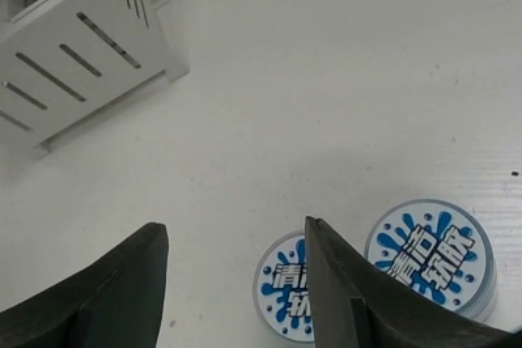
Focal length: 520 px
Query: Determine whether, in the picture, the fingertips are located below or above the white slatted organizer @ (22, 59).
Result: below
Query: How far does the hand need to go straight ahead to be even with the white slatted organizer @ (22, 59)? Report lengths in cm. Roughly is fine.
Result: 25 centimeters
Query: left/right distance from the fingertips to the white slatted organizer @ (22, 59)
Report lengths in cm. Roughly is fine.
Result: 18 centimeters to the left
